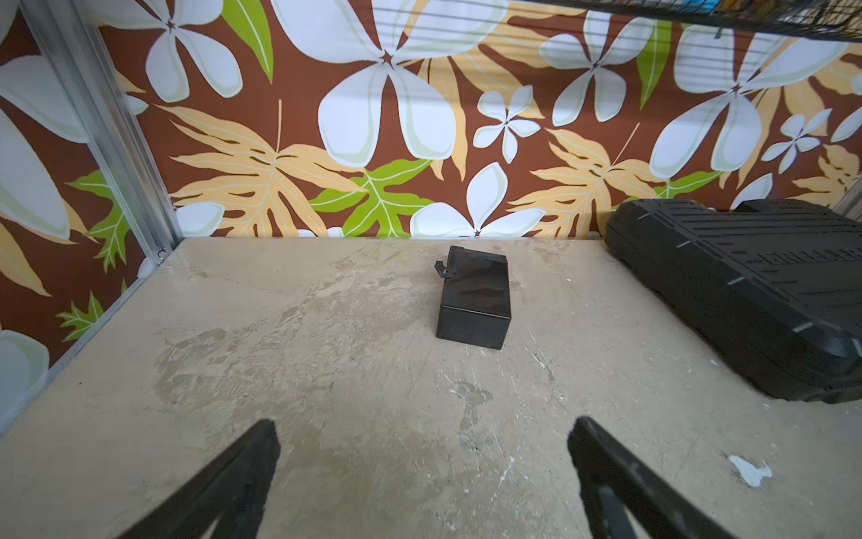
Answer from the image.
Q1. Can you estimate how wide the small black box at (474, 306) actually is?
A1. 7.0cm

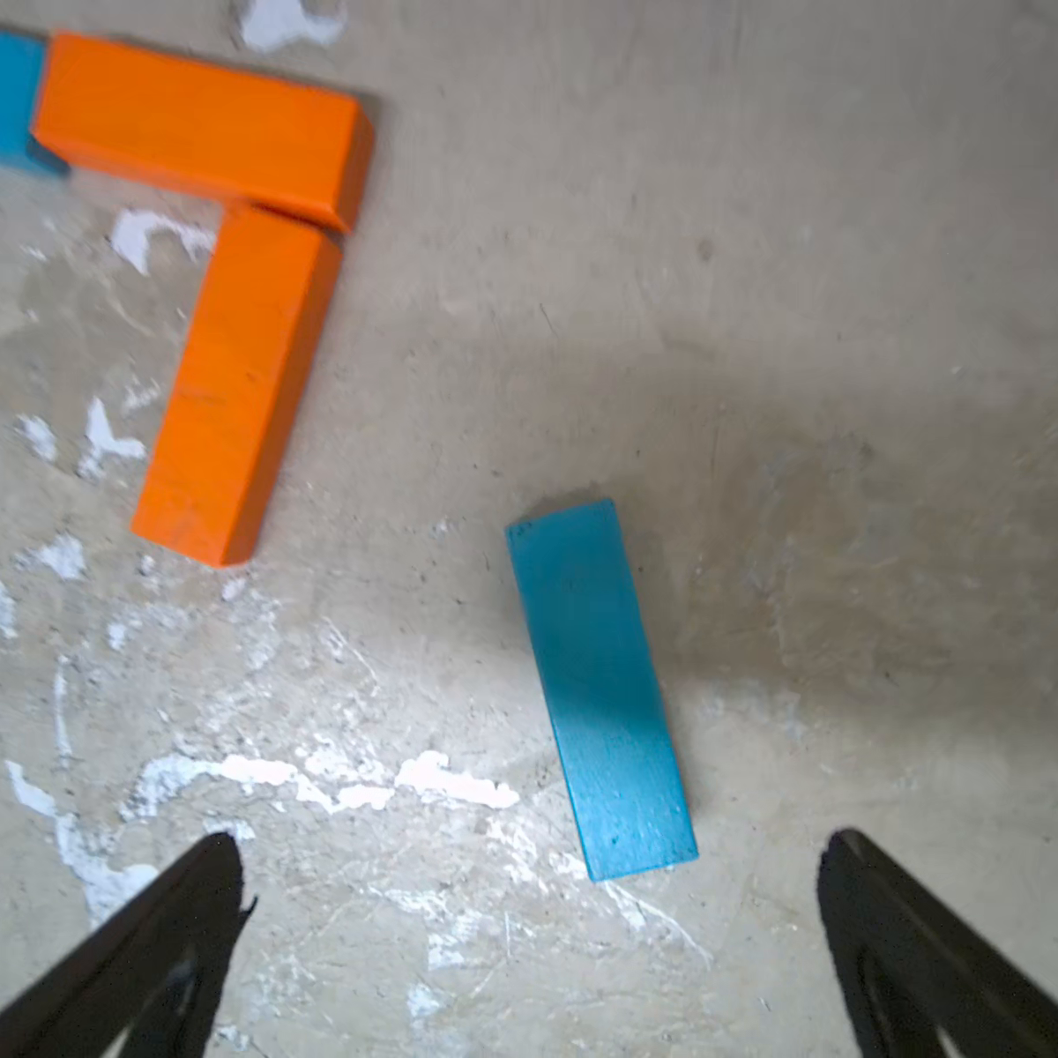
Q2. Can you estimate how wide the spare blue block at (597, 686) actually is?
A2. 2.9cm

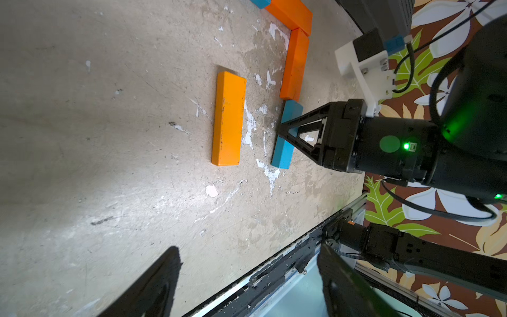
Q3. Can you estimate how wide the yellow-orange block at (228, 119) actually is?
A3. 3.1cm

